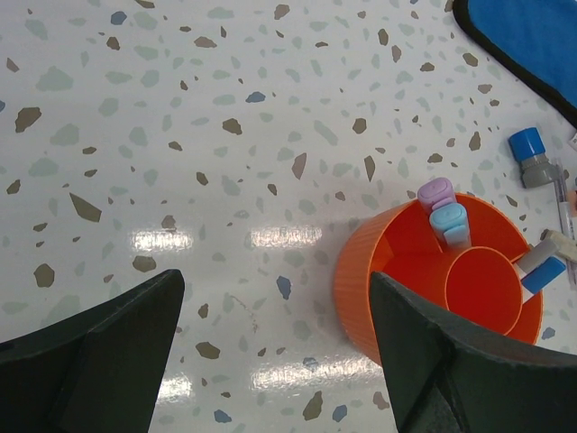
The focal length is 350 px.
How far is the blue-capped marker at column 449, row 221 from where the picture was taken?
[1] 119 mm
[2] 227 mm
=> 2
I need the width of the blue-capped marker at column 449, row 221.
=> 22 mm
